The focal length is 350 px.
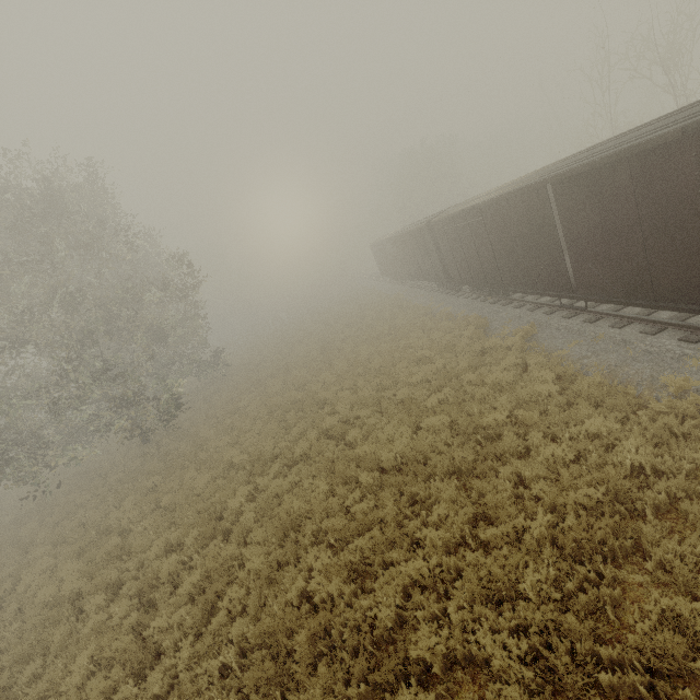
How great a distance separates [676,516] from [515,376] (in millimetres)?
5620

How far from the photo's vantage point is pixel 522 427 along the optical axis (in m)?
8.43

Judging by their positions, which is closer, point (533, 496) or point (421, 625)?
point (421, 625)

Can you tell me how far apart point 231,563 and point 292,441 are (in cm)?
541

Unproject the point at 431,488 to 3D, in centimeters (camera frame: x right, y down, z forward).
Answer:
(186, 316, 800)

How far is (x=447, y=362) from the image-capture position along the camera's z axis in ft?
46.1

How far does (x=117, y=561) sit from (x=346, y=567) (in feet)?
26.6

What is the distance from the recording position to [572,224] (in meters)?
9.58

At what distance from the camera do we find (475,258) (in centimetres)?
1589

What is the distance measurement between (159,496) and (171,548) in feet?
11.5

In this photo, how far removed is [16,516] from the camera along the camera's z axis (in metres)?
19.0

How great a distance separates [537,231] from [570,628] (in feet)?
33.7

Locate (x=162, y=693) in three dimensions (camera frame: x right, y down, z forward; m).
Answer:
(-3.35, 6.14, 6.25)

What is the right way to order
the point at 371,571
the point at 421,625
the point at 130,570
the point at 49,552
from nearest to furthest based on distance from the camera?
the point at 421,625 → the point at 371,571 → the point at 130,570 → the point at 49,552

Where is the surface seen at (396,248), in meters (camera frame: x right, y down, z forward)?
(3.69, -8.02, 27.75)

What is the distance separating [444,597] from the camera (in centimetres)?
599

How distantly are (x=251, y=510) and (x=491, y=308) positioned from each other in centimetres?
1354

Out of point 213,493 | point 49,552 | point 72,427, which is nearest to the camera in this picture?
point 213,493

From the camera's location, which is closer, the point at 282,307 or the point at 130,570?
the point at 130,570

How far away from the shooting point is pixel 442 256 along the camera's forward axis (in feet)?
66.2

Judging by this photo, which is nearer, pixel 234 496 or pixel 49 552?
pixel 234 496

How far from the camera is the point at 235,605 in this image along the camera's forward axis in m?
7.41

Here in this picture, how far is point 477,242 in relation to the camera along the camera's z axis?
49.4 ft
